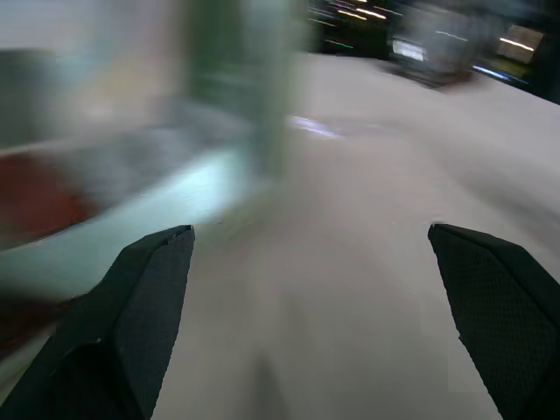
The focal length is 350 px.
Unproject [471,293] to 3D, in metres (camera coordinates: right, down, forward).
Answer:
(0.045, 0.020, 0.081)

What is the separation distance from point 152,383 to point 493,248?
0.253ft

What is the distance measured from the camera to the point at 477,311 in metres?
0.08

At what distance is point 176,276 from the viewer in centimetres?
8.6

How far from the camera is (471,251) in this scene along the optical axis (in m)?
0.08

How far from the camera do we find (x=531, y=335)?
0.06m

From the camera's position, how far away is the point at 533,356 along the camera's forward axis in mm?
62

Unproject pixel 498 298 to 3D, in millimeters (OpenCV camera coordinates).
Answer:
(45, 18, 71)

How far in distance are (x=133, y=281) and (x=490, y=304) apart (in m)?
0.07

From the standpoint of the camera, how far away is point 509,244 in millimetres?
77

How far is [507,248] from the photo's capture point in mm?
75

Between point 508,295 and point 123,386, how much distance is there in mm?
74

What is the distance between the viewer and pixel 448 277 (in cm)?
9.3

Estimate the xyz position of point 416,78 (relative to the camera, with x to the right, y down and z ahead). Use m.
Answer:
(0.259, -0.251, 0.651)

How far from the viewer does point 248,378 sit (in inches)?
5.24

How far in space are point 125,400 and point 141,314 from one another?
1.5 cm

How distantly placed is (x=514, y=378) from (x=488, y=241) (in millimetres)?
29
